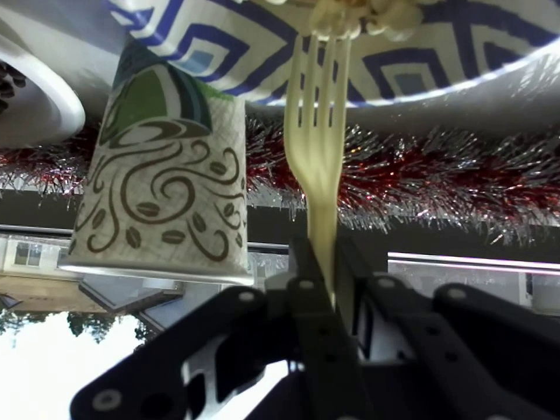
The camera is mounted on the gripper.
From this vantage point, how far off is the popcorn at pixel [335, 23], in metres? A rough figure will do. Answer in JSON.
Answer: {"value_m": 0.16}
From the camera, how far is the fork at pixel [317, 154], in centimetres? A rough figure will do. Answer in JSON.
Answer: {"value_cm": 17}
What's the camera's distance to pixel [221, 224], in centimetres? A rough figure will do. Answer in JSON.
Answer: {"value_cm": 17}
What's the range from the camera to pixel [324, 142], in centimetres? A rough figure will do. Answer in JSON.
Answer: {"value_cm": 17}
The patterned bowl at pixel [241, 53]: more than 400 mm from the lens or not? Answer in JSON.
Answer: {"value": false}
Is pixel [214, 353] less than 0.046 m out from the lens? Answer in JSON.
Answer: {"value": false}
